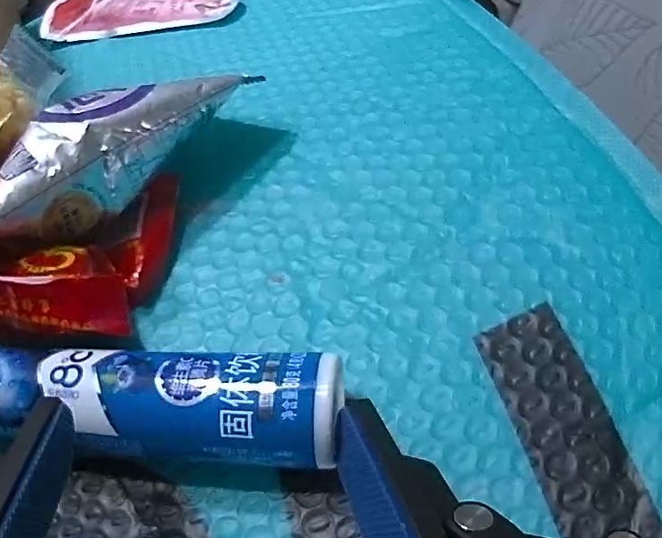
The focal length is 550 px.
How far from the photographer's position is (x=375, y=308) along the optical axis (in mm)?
159

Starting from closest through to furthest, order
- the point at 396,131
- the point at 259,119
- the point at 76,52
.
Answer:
the point at 396,131
the point at 259,119
the point at 76,52

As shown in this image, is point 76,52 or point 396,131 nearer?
point 396,131

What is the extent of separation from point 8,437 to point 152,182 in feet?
0.35

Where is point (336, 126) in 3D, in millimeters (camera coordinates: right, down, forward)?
(3, -54, 208)

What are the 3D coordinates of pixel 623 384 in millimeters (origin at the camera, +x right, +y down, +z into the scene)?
(78, 29, 127)

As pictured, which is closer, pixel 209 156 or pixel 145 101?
pixel 145 101

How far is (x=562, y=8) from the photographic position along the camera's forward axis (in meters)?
0.46

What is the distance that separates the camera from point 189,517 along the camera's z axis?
0.423ft

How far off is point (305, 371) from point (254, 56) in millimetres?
182

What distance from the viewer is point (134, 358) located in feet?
0.43

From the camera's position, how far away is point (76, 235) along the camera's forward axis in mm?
166

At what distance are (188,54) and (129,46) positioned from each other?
0.05 meters

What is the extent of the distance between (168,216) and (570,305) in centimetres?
13.6

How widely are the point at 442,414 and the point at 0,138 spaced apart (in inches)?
6.22

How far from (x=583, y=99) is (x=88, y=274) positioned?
178mm

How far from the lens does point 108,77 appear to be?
10.72 inches

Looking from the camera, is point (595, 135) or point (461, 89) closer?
point (595, 135)

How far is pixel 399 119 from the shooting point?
20.2 centimetres

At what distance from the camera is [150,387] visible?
0.12 metres

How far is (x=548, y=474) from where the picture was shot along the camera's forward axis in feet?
0.39

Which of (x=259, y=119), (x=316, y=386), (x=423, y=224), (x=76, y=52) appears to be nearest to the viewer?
(x=316, y=386)

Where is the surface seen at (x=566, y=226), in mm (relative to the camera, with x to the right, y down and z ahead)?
(73, -12, 158)
